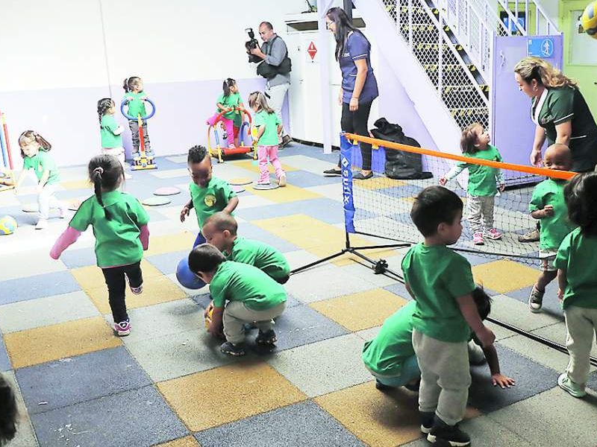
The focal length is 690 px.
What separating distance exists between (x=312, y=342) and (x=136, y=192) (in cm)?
611

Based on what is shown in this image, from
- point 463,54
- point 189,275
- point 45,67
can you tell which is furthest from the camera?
point 45,67

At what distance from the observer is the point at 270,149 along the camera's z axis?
1011 cm

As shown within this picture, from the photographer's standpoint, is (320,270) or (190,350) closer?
(190,350)

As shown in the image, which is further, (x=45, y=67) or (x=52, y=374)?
(x=45, y=67)

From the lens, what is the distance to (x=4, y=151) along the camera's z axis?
12007 mm

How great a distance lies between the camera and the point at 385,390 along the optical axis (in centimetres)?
397

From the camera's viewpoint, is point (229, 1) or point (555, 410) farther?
point (229, 1)

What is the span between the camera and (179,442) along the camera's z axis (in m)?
3.57

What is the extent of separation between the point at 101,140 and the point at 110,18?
231 cm

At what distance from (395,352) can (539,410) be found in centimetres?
82

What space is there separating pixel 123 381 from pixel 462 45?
7.04m

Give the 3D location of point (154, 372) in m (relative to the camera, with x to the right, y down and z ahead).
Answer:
(-0.91, 0.94, 4.39)

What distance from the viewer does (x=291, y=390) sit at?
4.06 m

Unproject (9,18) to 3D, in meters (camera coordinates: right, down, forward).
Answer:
(-4.95, -3.52, 11.89)

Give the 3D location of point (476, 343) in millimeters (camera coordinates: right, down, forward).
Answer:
(1063, 720, 4113)

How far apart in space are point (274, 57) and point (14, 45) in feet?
15.2

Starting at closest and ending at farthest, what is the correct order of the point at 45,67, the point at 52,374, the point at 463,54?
the point at 52,374 → the point at 463,54 → the point at 45,67

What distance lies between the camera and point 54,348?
4.83 metres

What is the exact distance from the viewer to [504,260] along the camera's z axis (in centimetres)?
628

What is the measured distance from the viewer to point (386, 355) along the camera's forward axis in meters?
3.75

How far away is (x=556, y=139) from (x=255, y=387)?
3.67m

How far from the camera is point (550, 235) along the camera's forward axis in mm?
4901
